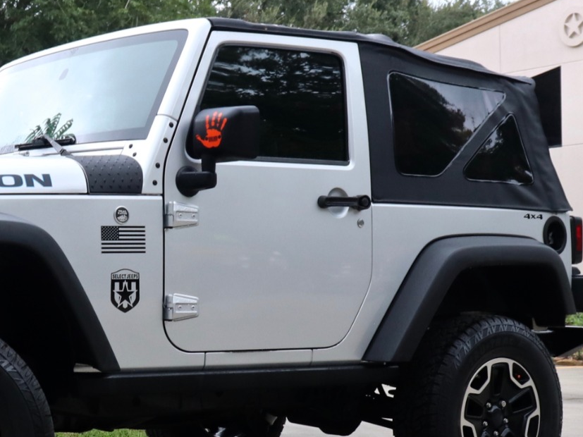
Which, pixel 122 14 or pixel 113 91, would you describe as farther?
pixel 122 14

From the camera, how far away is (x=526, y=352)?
22.4ft

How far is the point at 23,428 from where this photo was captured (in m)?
5.10

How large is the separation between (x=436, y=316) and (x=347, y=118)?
1196 millimetres

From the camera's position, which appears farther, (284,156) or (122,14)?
(122,14)

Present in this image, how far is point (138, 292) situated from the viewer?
5.55 meters

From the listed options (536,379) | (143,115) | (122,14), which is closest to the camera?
(143,115)

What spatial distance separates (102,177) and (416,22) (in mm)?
51266

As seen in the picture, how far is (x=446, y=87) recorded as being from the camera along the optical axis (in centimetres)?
697

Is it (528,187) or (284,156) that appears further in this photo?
(528,187)

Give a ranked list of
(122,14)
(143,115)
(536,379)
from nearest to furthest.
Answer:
(143,115) < (536,379) < (122,14)

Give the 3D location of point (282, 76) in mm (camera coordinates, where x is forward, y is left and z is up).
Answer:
(6274, 42, 661)

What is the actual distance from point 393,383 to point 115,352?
1.70 m

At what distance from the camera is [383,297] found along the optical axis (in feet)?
21.1

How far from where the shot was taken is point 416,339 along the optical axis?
6320 millimetres

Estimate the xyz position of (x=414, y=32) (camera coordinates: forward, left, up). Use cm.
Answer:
(5521, -505, 760)

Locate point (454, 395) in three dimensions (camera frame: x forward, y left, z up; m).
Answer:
(6.50, -0.77, -0.83)

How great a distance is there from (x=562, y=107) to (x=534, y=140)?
23.3 meters

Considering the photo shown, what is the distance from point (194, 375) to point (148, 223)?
2.22ft

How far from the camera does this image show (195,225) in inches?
225

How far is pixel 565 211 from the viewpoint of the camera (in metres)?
7.48

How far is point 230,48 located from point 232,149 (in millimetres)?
840

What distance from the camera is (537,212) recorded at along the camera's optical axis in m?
7.25
